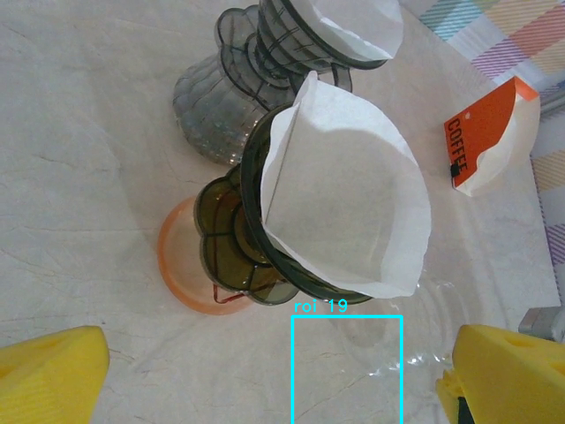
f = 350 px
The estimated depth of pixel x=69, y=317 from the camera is 23.6 cm.
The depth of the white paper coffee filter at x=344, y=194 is 20.7 cm.
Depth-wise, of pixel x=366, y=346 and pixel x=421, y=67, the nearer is pixel x=366, y=346.
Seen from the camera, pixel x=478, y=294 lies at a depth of 52.1 cm.
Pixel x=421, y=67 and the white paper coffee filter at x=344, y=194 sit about 52.4 cm from each other.
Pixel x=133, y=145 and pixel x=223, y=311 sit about 16.0 cm from each other.
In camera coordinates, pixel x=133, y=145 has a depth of 29.2 cm.
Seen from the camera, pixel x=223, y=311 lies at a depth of 29.5 cm.
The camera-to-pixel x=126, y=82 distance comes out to 30.3 cm.
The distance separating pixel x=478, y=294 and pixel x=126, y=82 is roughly 54.3 cm.
